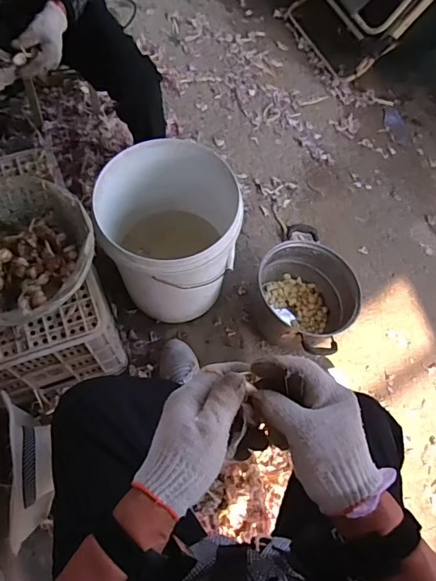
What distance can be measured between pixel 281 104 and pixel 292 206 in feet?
1.981

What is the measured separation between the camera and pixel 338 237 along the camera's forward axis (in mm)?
1686

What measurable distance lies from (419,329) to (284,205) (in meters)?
0.642

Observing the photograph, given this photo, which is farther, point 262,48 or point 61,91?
point 262,48

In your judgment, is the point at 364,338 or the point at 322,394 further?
the point at 364,338

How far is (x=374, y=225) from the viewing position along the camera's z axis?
1772mm

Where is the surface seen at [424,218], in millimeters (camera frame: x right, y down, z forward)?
(827, -277, 1880)

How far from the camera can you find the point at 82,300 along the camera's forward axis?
102.3cm

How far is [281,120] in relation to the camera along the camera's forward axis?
1991 mm

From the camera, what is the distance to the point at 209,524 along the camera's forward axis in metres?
1.098

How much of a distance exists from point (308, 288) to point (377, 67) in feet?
4.727

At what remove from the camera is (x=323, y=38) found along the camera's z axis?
2621 mm

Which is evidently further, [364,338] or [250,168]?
[250,168]

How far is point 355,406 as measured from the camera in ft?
1.343

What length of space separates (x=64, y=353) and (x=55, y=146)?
0.882 m

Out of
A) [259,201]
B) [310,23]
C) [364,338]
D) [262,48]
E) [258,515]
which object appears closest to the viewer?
[258,515]

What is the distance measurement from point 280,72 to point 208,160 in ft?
4.507

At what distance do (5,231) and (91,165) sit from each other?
0.498m

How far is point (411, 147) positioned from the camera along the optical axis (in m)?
2.192

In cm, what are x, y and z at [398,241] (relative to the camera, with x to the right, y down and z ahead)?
(67.9, -17.6, 175.7)

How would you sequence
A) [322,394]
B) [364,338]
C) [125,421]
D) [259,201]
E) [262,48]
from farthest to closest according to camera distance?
1. [262,48]
2. [259,201]
3. [364,338]
4. [125,421]
5. [322,394]

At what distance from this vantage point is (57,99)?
1.780 meters

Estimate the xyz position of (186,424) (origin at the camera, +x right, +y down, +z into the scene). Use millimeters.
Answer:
(-28, 118, 378)
